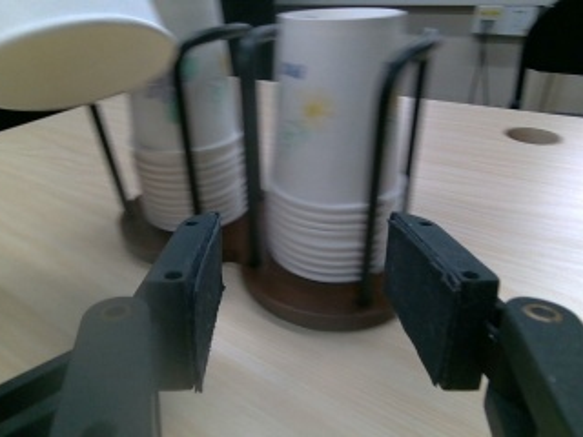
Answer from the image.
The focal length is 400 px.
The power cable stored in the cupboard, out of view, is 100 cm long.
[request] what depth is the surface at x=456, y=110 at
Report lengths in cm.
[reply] 48.6 cm
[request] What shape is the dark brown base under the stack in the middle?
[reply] The base is round, like a disc.
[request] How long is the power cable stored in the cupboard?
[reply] The power cable in the cupboard is 100 cm long.
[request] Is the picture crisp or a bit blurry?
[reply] A bit blurry
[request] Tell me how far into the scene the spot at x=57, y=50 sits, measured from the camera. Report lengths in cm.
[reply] 12.0 cm
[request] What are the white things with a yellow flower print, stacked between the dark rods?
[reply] They are disposable cups.
